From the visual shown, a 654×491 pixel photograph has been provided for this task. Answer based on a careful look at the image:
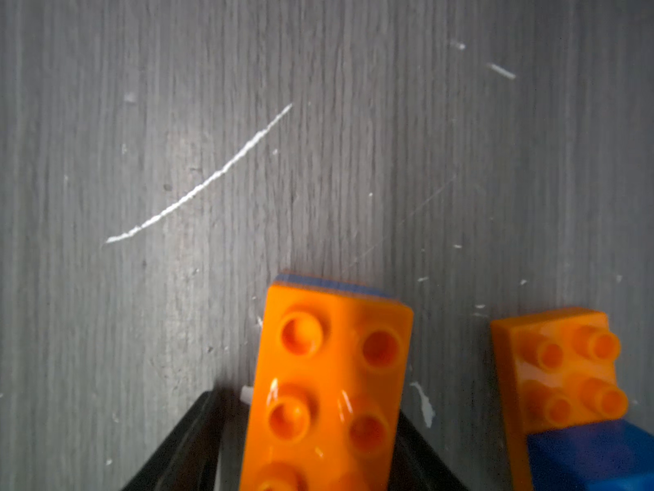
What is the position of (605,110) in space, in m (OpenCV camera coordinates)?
(0.094, -0.043, 0.102)

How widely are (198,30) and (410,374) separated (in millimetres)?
133

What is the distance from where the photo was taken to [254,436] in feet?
0.20

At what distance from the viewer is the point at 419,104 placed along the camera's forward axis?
9.7 centimetres

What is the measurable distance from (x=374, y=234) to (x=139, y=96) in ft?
0.30

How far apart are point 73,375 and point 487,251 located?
0.15 meters

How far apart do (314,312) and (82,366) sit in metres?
0.09

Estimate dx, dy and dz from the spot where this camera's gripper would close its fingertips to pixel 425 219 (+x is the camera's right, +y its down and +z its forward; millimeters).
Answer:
(41, -59, 3)

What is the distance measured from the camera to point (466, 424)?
9.9 cm

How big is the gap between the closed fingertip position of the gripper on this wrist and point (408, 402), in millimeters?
36

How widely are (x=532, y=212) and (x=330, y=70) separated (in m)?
0.08

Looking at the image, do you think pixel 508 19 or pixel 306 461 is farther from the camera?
pixel 508 19

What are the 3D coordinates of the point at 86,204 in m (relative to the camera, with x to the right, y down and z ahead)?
(-0.084, -0.013, 0.088)

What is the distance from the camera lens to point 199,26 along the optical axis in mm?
92

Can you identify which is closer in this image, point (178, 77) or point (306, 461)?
point (306, 461)

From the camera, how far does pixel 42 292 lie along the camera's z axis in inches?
3.42

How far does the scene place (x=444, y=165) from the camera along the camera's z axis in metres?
0.10

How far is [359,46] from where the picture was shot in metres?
0.10

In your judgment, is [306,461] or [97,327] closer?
[306,461]

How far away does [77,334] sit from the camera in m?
0.09

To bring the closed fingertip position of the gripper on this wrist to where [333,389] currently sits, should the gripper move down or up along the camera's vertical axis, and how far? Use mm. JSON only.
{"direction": "up", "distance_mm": 22}

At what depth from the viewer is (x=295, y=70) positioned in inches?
3.71

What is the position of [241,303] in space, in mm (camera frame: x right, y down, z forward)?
(-30, 19, 92)

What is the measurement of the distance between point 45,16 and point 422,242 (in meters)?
0.15

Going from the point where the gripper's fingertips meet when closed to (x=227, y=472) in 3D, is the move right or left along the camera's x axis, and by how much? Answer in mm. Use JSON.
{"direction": "left", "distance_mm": 26}
